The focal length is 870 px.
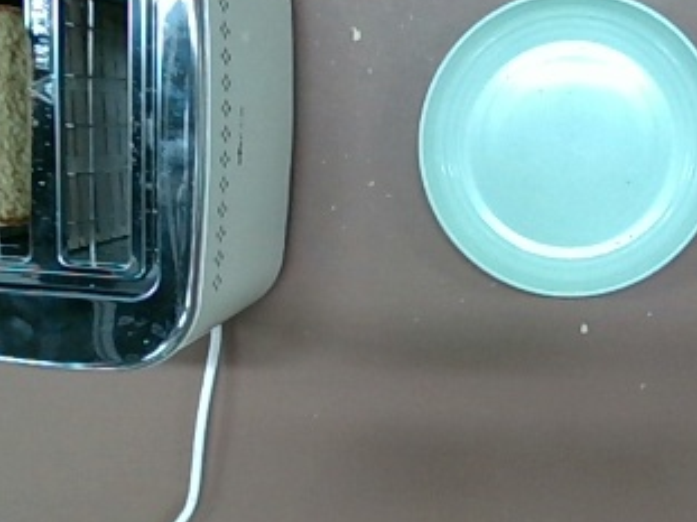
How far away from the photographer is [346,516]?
644 millimetres

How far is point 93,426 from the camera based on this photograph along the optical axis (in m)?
0.67

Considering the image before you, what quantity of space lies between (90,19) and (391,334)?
0.930 ft

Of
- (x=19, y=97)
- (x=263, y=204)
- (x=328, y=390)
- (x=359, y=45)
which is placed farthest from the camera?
(x=328, y=390)

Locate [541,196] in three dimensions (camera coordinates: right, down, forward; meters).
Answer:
(0.129, -0.043, 0.571)

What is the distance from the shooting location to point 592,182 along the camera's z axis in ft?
1.85

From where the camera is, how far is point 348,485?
0.64 m

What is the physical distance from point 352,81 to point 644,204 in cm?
21.3

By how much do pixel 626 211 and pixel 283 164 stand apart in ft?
0.75

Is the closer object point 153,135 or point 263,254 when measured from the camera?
point 153,135

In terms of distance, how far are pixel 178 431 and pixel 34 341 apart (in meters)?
0.21

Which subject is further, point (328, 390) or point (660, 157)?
point (328, 390)

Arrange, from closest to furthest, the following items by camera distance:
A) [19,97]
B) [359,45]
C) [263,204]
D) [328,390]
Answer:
[19,97], [263,204], [359,45], [328,390]

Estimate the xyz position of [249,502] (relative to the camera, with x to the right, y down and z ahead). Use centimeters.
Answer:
(-7.1, 17.9, 65.7)

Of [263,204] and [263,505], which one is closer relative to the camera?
[263,204]

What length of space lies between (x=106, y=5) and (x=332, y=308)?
0.25 meters

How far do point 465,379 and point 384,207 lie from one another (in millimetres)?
134

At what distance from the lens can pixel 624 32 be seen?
0.54 meters

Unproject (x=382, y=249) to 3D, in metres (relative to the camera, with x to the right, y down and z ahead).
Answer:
(0.025, -0.008, 0.607)

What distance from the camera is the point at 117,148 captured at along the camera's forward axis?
1.551ft

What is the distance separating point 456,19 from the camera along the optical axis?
573 millimetres

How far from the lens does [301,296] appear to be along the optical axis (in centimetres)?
62.4

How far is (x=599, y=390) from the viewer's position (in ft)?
1.94
